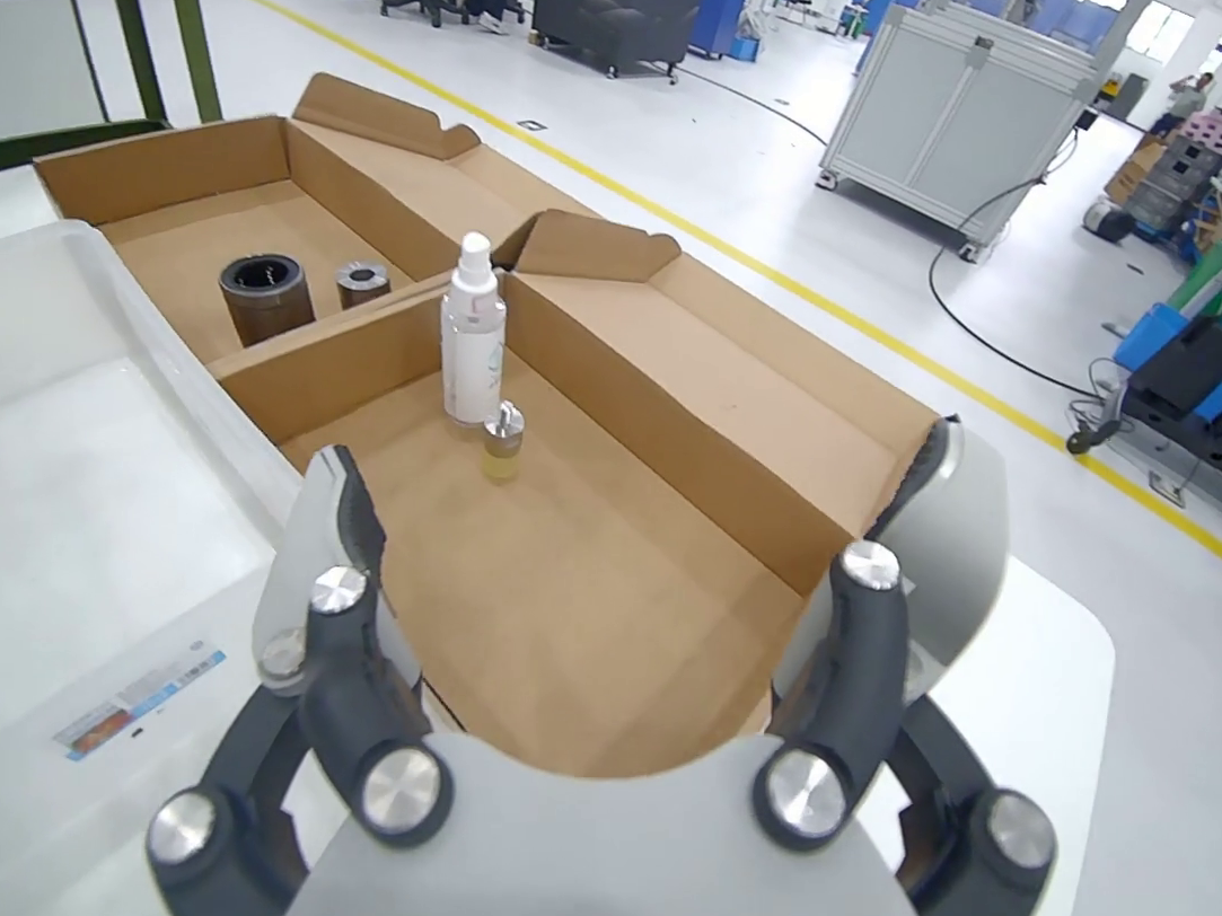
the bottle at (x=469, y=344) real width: 40 mm
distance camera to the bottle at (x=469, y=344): 341 mm
